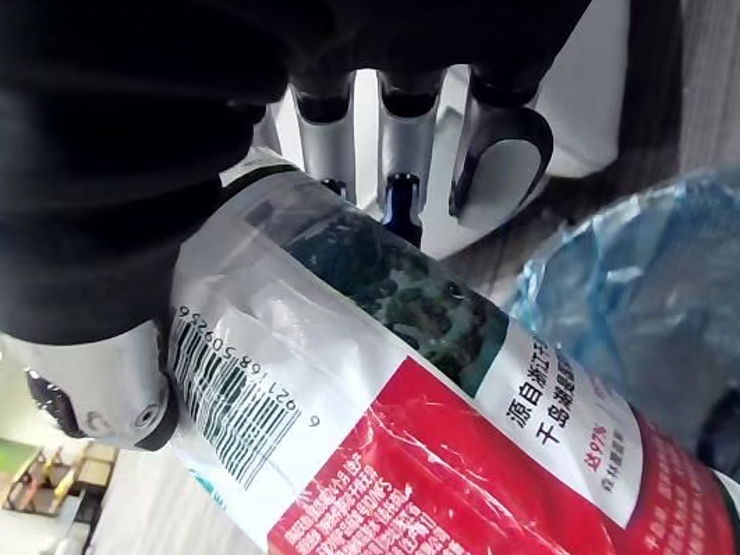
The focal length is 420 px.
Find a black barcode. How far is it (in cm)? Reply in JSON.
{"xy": [241, 420], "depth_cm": 7.1}
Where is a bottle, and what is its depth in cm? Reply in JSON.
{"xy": [414, 452], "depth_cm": 6.3}
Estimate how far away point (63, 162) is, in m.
0.041
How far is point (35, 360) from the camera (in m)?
0.064
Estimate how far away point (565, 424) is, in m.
0.068
